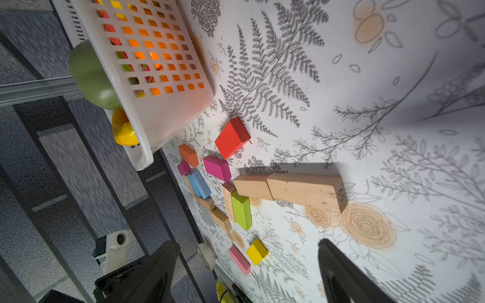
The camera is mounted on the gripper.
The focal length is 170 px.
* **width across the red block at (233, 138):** 3.1 cm
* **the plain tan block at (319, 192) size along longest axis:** 7.3 cm
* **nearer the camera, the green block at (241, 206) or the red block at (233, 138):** The red block
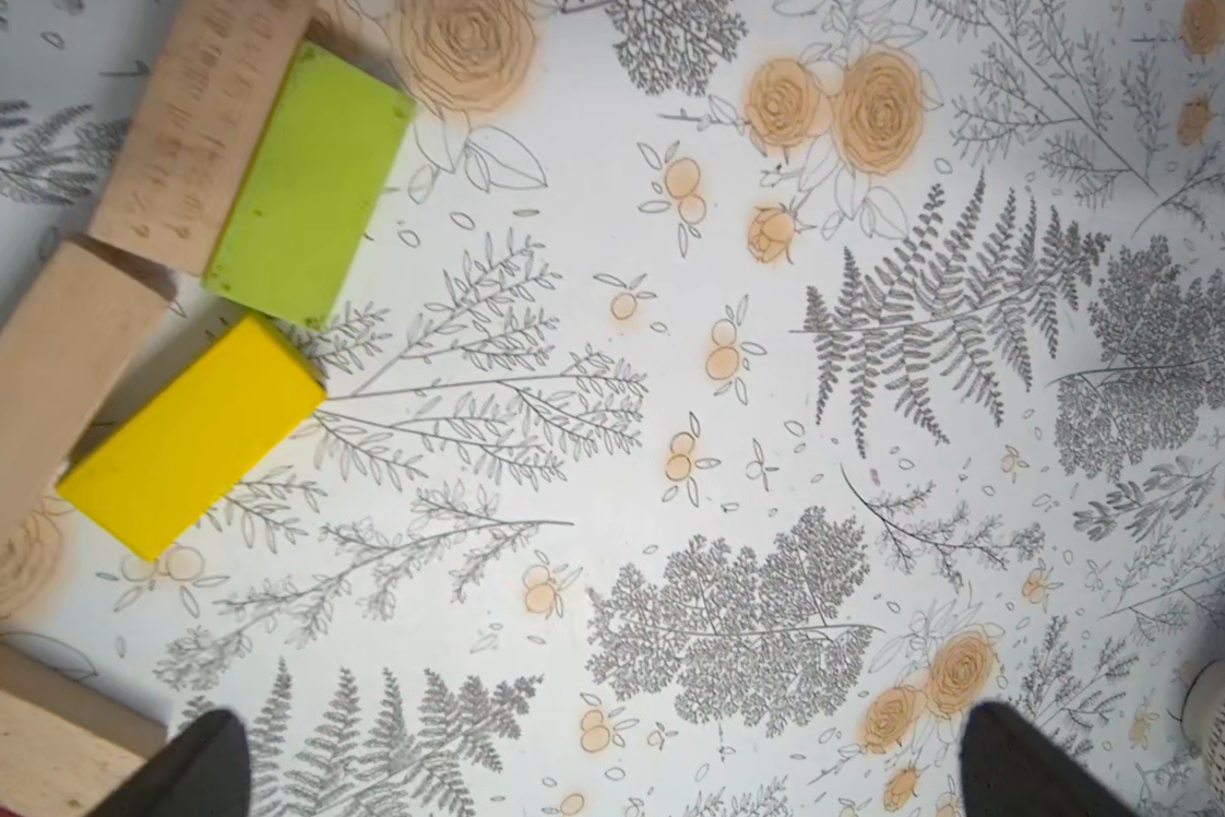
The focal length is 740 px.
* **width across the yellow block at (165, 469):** 2.8 cm
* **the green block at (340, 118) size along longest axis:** 6.0 cm
